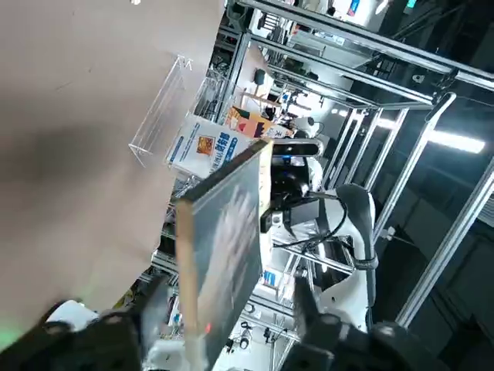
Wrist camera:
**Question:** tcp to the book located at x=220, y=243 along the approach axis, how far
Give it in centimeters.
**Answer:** 9.4 centimetres

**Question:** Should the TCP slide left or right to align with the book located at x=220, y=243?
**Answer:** left

